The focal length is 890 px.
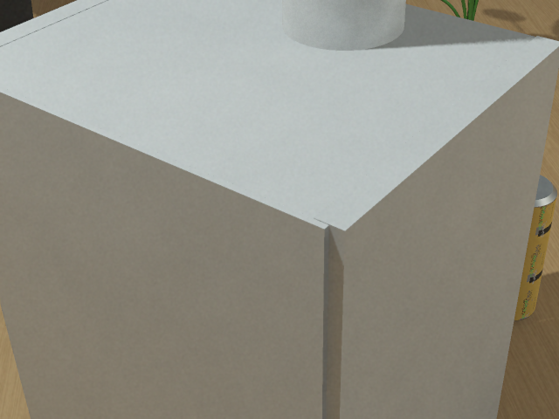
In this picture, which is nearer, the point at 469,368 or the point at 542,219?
the point at 469,368

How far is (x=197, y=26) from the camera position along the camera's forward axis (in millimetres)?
556

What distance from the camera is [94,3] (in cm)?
59.0

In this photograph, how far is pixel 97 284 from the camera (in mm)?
524

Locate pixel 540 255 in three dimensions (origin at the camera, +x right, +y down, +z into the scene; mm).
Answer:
(225, 39, 765)

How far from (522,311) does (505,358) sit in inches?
5.41

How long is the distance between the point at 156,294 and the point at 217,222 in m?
0.09

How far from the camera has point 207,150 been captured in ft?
1.42

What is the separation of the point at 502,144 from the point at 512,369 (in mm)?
319

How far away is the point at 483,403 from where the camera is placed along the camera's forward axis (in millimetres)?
663

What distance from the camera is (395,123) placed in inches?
17.78

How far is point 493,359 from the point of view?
64.4 cm

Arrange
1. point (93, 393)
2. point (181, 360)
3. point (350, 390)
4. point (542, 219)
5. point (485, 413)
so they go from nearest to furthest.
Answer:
1. point (350, 390)
2. point (181, 360)
3. point (93, 393)
4. point (485, 413)
5. point (542, 219)

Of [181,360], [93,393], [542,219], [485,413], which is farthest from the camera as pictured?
[542,219]

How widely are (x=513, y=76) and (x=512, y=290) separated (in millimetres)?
187

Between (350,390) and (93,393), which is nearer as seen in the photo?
(350,390)

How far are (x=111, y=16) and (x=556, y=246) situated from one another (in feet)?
1.74

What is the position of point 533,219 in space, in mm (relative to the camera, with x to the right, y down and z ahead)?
(210, 8, 737)

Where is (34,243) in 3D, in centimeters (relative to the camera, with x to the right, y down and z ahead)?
(-15.1, 2.1, 54.9)

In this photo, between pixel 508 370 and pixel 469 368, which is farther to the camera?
pixel 508 370

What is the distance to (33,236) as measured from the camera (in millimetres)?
545

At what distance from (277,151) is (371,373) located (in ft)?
0.41

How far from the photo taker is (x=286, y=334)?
43.2cm
